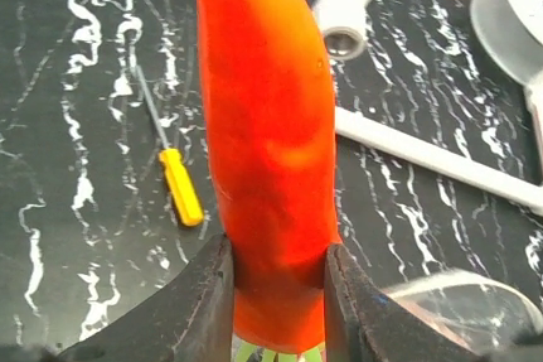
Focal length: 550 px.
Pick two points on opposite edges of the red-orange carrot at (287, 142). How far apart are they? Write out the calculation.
Actual span: about 2.6 cm
Opposite edges: (208, 151), (336, 138)
Apparent span = sqrt((336 - 208)^2 + (151 - 138)^2) = 129 px
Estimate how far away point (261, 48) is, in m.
0.089
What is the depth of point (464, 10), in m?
0.777
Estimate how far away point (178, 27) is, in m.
0.540
